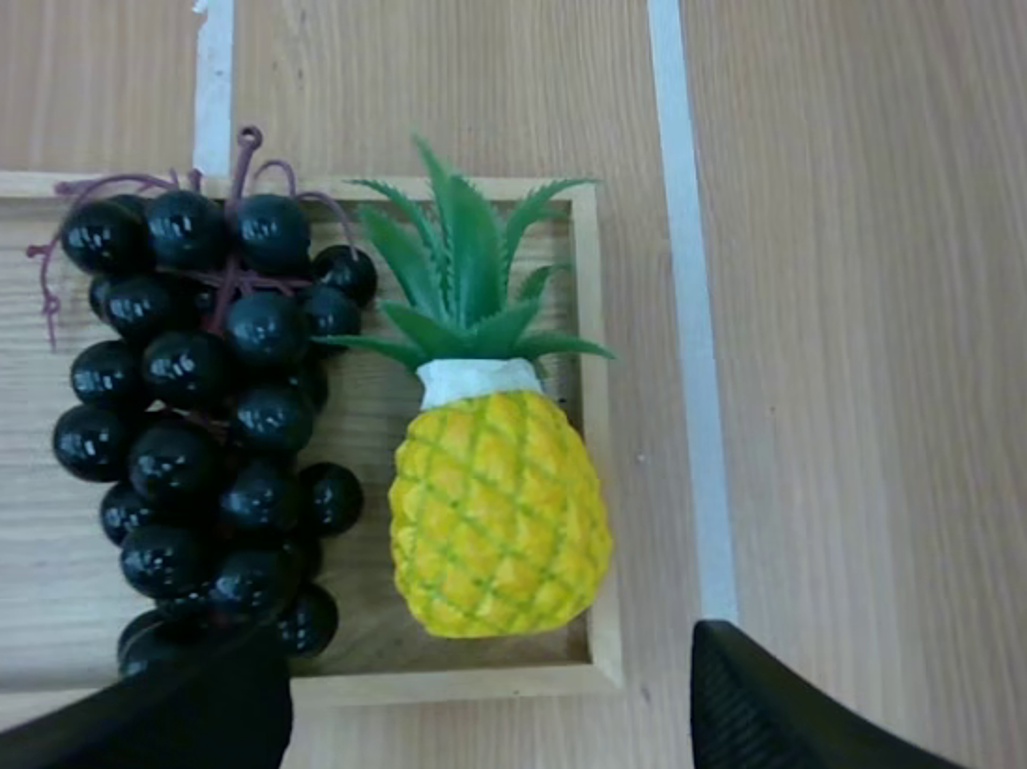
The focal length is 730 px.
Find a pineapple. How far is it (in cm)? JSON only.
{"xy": [502, 543], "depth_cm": 16.9}
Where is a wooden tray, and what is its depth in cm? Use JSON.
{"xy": [49, 599], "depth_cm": 21.2}
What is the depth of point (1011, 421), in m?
0.26
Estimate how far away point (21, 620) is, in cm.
21.1
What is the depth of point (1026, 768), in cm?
23.9
